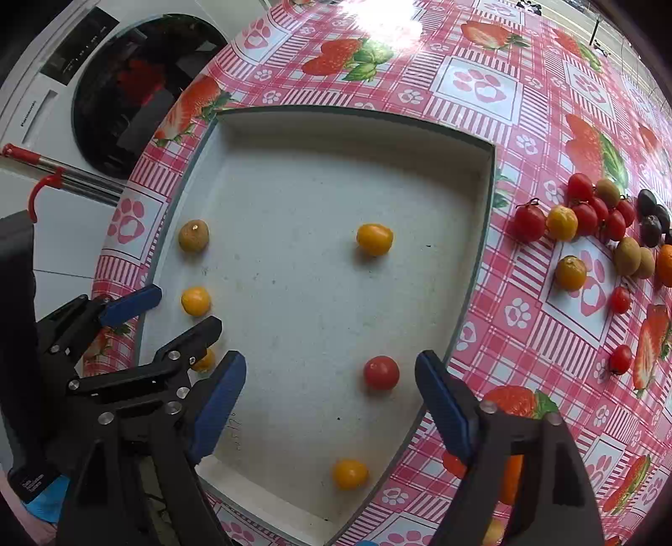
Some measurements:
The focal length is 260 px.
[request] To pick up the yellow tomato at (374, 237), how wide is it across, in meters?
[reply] 0.020 m or so.
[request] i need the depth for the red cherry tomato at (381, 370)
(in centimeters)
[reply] It's 13.7 cm away.
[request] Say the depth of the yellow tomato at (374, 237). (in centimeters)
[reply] About 14.0 cm from the camera.
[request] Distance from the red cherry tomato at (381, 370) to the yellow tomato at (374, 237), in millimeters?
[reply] Around 74 mm.
